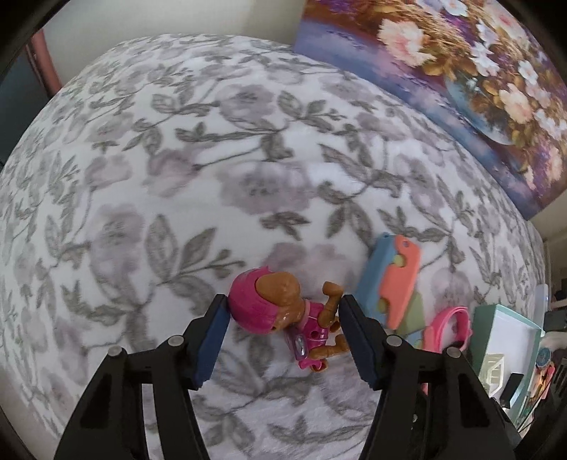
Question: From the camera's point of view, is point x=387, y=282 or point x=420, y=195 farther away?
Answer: point x=420, y=195

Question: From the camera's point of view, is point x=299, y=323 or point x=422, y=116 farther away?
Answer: point x=422, y=116

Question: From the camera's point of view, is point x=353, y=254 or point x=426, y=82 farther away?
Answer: point x=426, y=82

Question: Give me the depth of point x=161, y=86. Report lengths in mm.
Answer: 195

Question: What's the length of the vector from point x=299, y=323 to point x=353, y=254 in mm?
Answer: 78

